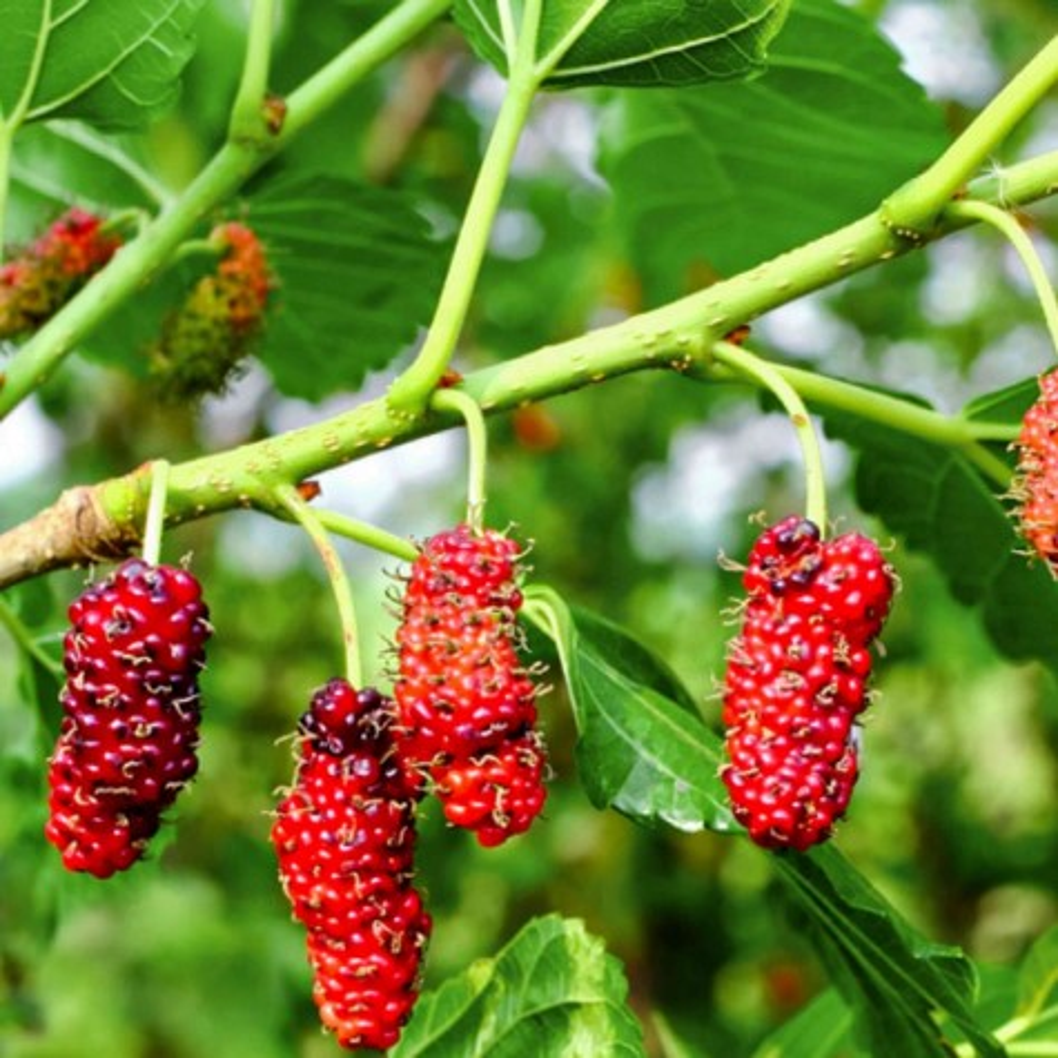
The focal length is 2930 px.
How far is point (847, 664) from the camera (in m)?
0.247
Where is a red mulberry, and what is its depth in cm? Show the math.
Position in the image: (353, 867)
Endpoints: (335, 680), (370, 1045)
Size in pixels = √((370 - 335)² + (1045 - 680)²) = 367 px
Physical size ≈ 3.2 cm
Depth = focal length · physical size / size in pixels = 2930 · 3.2 / 367 = 25.5 cm
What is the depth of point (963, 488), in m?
0.346
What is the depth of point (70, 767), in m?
0.254
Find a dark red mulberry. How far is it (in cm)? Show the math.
Position in the image: (125, 713)
Endpoints: (94, 874), (157, 566)
Size in pixels = √((157 - 94)² + (874 - 566)²) = 314 px
Physical size ≈ 2.7 cm
Depth = focal length · physical size / size in pixels = 2930 · 2.7 / 314 = 25.2 cm
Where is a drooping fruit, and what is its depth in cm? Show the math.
Position in the image: (802, 682)
Endpoints: (776, 847), (816, 526)
Size in pixels = √((816 - 776)² + (847 - 526)²) = 323 px
Physical size ≈ 2.7 cm
Depth = focal length · physical size / size in pixels = 2930 · 2.7 / 323 = 24.5 cm
